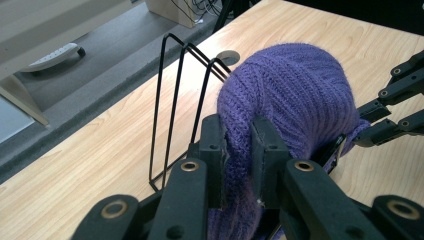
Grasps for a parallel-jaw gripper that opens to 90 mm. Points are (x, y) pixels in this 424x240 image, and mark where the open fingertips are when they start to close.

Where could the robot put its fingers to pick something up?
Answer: [[128, 103], [192, 52]]

